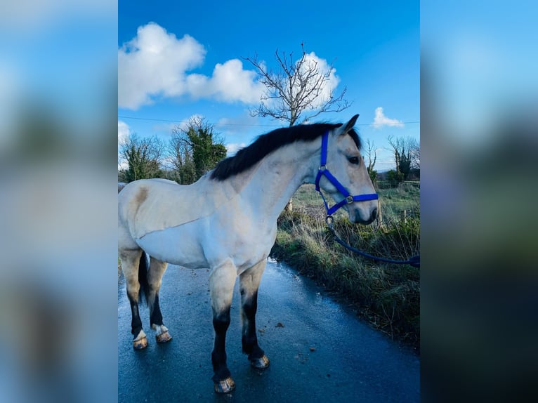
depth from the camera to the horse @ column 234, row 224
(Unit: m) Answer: About 1.95 m.
